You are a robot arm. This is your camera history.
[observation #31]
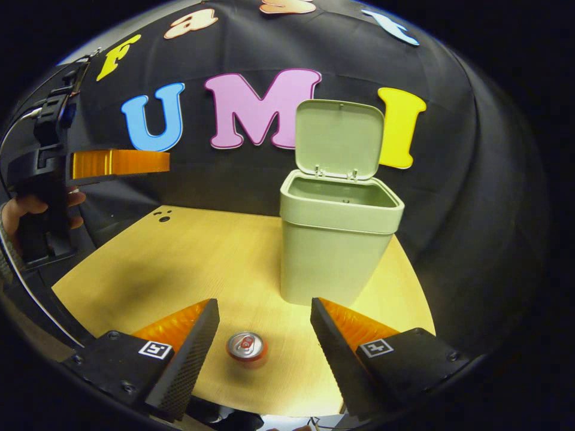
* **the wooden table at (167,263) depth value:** 461 mm
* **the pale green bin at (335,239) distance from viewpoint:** 281 mm
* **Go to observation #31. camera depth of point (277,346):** 269 mm
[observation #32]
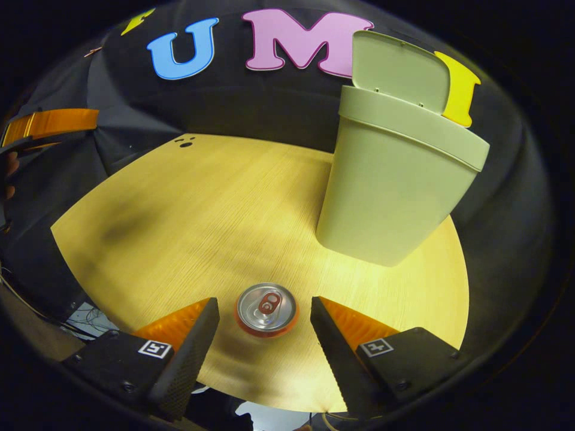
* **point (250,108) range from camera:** 550 mm
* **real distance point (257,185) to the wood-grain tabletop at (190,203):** 159 mm
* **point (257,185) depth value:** 443 mm
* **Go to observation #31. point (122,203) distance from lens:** 732 mm
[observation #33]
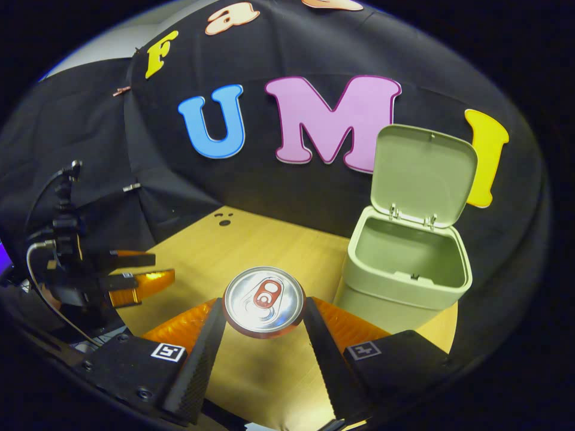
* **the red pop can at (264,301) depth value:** 116 mm
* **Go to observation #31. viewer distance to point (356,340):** 81 mm
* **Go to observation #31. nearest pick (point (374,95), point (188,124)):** point (374,95)
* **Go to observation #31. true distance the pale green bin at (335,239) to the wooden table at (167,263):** 464 mm
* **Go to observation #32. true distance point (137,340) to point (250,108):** 692 mm
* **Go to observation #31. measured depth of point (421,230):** 665 mm
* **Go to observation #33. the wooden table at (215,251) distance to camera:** 650 mm
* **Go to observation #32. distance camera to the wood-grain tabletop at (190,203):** 377 mm
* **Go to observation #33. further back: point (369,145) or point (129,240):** point (129,240)
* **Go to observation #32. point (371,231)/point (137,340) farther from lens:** point (371,231)
